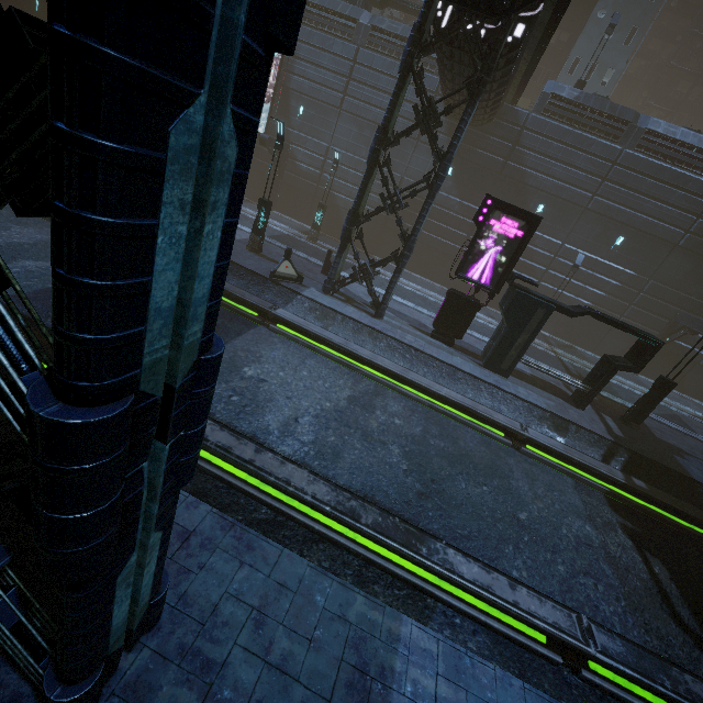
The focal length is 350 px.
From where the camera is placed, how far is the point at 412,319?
1717cm

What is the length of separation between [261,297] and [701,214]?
88.1ft

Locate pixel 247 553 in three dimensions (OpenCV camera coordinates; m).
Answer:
(-1.47, 2.86, 4.98)

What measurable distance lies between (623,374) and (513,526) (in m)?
20.7

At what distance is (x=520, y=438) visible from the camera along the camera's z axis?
1229 cm

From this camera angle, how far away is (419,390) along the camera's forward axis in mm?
12750

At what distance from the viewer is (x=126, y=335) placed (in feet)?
5.17

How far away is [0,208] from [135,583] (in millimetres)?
3210

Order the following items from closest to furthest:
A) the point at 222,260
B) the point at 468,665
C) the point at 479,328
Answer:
the point at 222,260
the point at 468,665
the point at 479,328

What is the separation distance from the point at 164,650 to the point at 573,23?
51142 millimetres

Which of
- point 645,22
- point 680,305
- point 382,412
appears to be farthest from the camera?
point 645,22

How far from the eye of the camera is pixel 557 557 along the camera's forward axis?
8.62 metres

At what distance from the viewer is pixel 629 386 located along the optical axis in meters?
21.5

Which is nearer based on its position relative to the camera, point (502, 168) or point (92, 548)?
point (92, 548)

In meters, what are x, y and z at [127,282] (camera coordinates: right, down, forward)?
(-0.92, -0.28, 1.45)

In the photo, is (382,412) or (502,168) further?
(502,168)

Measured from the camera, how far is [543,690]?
553 cm

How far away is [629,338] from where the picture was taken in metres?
25.1

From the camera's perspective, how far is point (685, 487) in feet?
42.5

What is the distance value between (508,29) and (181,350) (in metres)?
14.7

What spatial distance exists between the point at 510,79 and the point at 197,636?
76.2 feet

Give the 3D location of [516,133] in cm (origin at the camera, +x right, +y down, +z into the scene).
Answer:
(1060, -1399, 2255)

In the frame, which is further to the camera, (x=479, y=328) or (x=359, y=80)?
(x=359, y=80)
